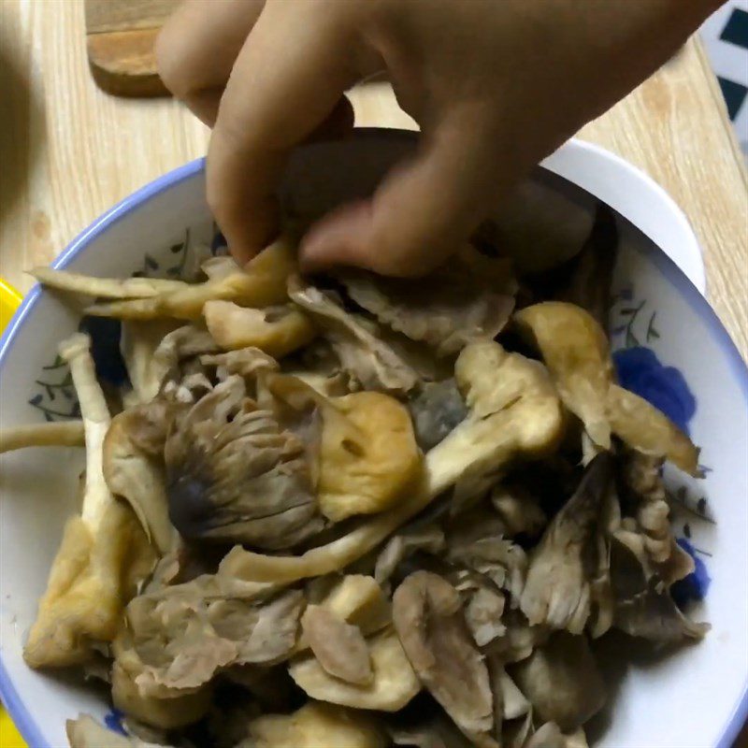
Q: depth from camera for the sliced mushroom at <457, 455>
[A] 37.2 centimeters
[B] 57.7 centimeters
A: [A]
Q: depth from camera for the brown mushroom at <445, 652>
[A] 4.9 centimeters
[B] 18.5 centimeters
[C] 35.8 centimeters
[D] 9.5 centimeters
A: [C]
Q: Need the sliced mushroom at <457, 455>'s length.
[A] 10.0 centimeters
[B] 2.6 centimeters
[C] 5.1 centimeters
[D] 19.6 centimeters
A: [A]
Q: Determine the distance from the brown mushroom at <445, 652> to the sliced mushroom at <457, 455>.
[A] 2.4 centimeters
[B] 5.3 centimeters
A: [B]
